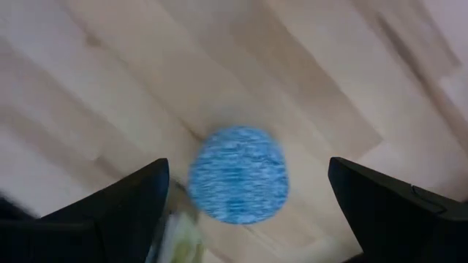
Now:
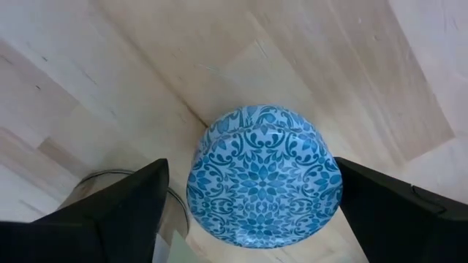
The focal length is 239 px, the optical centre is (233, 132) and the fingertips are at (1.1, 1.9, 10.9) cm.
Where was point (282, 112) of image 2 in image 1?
[248, 130]
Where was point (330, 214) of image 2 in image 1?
[283, 196]
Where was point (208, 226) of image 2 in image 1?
[202, 207]
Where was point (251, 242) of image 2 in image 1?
[232, 218]
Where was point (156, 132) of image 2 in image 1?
[167, 146]
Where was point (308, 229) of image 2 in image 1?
[269, 207]
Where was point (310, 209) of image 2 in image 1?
[267, 192]
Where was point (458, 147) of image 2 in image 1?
[389, 148]
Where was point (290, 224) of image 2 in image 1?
[256, 204]
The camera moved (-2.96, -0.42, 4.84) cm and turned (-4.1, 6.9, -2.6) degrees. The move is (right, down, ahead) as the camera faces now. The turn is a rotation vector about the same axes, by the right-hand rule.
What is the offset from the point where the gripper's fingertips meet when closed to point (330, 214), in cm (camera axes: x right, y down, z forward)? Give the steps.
Match in image 1: (283, 196)
Lens distortion: small
Corrected for the turn = (283, 196) rotated by (4.1, -6.9, 2.6) degrees = (251, 179)
Disparity in x = 251 - 330 = -79 px
Pixels from centre = 251 - 233 = 18 px
Depth = (focal length * move right - pixels from centre * move ahead) / disparity = (239 * (-2.96) - 18 * 4.84) / (-79) = (-707.44 - 87.12) / (-79) = -794.56 / (-79) = 10.1 cm
Right of the camera = (x - centre x) * depth / focal length = (330 - 233) * 10.1 / 239 = 4.1 cm
Down from the camera = (y - centre y) * depth / focal length = (214 - 132) * 10.1 / 239 = 3.5 cm
Offset = (right, down, depth) - fingertips = (4.1, 3.5, 10.1) - (1.1, 1.9, 10.9) = (3.0, 1.6, -0.8) cm
If I closed now, would that point be between the fingertips? maybe
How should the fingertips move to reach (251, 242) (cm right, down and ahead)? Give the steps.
Match in image 1: (232, 218)
Lens distortion: small
Corrected for the turn = (232, 218) rotated by (4.1, -6.9, 2.6) degrees = (200, 199)
Disparity in x = 200 - 251 = -51 px
Pixels from centre = 200 - 233 = -33 px
Depth = (focal length * move right - pixels from centre * move ahead) / disparity = (239 * (-2.96) - (-33) * 4.84) / (-51) = (-707.44 - (-159.72)) / (-51) = -547.72 / (-51) = 10.7 cm
Right of the camera = (x - centre x) * depth / focal length = (251 - 233) * 10.7 / 239 = 0.8 cm
Down from the camera = (y - centre y) * depth / focal length = (242 - 132) * 10.7 / 239 = 4.9 cm
Offset = (right, down, depth) - fingertips = (0.8, 4.9, 10.7) - (1.1, 1.9, 10.9) = (-0.3, 3.0, -0.2) cm
If I closed now, would that point be between the fingertips? no
